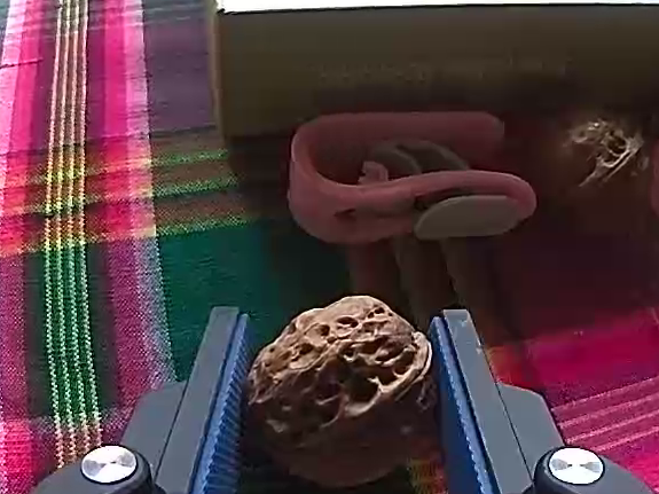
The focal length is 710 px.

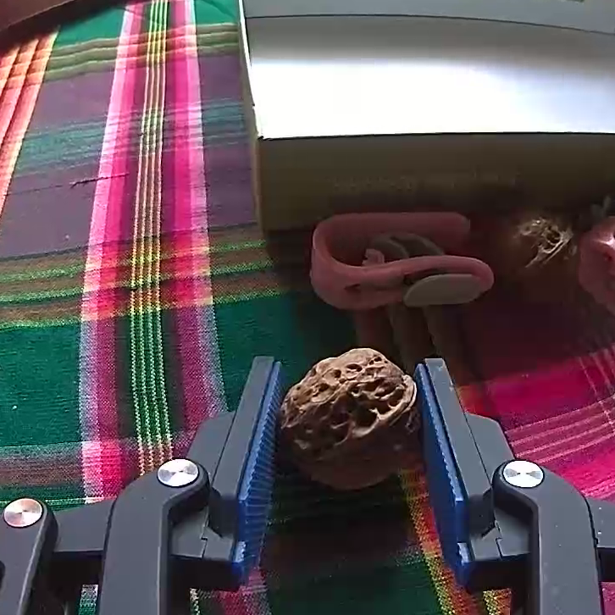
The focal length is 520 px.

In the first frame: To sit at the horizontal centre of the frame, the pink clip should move left.
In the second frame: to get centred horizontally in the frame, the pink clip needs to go left.
